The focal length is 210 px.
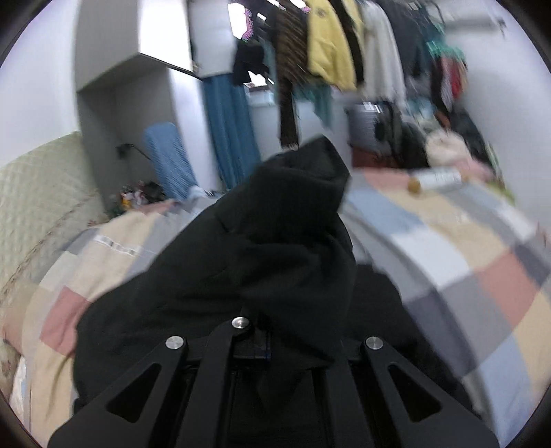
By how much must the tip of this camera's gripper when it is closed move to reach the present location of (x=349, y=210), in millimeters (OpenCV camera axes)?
(213, -80, 427)

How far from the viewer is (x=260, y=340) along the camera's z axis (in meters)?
0.075

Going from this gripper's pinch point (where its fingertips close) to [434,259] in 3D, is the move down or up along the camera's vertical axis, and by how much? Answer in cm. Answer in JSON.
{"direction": "down", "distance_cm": 3.5}

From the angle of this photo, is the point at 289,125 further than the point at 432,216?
Yes

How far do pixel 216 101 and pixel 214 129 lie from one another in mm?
260

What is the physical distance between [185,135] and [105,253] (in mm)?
924

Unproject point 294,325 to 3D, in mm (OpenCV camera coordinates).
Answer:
(9, 38, 75)

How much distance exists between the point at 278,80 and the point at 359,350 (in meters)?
1.290

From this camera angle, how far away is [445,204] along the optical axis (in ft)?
1.712

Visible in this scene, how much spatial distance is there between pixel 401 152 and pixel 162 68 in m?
1.893

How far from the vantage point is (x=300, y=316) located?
77 mm

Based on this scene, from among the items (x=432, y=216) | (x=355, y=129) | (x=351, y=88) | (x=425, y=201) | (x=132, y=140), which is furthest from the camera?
(x=355, y=129)

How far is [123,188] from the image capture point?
1.066m

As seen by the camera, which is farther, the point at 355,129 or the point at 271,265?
the point at 355,129

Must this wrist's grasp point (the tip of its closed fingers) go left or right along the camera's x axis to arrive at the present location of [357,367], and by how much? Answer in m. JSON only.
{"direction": "right", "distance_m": 0.033}

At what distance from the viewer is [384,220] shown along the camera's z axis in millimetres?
497

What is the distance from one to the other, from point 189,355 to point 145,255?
556 millimetres

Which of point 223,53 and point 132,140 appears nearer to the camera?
point 132,140

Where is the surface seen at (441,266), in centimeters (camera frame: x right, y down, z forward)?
(35.2, 8.3, 32.9)

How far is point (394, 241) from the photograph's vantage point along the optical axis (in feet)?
1.387

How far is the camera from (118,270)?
46.8 cm

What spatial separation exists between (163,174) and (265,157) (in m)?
1.332

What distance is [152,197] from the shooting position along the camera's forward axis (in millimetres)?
1010

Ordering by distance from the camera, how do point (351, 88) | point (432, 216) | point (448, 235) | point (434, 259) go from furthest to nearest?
point (351, 88) > point (432, 216) > point (448, 235) > point (434, 259)

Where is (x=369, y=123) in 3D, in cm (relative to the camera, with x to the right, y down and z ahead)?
(82.3, -87.4, 149.9)

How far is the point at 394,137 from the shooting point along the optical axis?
4.679 ft

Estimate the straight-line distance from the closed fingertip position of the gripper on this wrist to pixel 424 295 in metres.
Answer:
0.328
